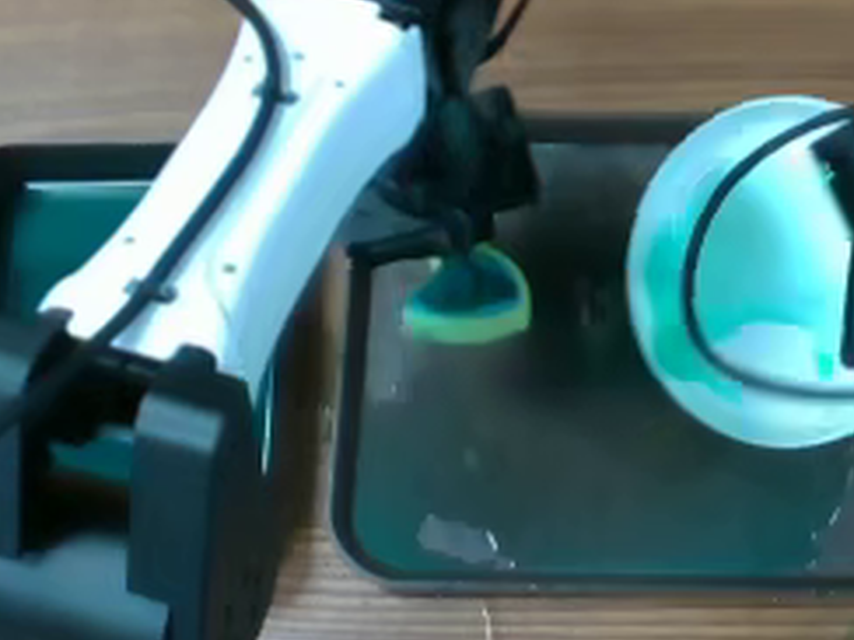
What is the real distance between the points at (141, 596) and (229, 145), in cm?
15.4
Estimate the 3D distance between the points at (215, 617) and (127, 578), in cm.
3.0
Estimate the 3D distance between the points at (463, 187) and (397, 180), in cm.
3.8
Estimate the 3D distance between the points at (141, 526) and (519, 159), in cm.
35.0
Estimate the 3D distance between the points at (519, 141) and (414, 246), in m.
0.073
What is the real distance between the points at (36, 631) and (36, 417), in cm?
7.0
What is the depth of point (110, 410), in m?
0.515
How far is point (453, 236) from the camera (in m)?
0.794
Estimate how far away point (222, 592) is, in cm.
50.8
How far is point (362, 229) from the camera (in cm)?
77.3
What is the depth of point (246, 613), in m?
0.538
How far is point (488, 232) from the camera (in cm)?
79.6
